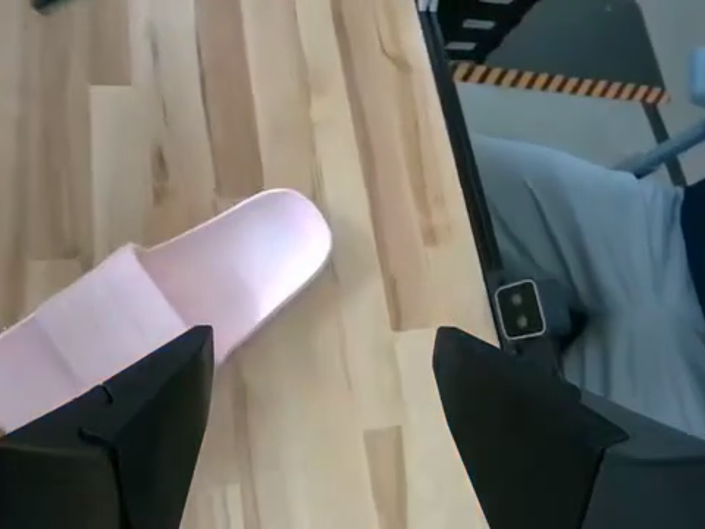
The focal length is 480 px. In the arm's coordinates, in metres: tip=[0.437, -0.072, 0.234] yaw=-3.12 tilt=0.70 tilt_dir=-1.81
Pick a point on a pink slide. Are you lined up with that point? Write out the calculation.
Pink slide: pixel (218, 278)
Where the gripper would land if it went straight down: (234, 403)
Offset right in the picture ~ -0.017 m
Offset up in the picture ~ 0.076 m
Picture right, in the arm's axes = (cos(yaw), sin(yaw)) = (cos(-3.12), sin(-3.12)) = (-1.000, -0.022)
Picture up, in the arm's axes = (-sin(yaw), cos(yaw)) = (0.022, -1.000)
Move = offset right * picture right + offset up * picture up = -0.017 * (-1.000, -0.022) + 0.076 * (0.022, -1.000) = (0.019, -0.076) m
New position = tip + move = (0.437, -0.072) + (0.019, -0.076) = (0.456, -0.148) m
Distance to move = sqrt(0.019**2 + (-0.076)**2) = 0.078 m
Lined up (within 0.02 m)? 0.078 >= 0.02, so no
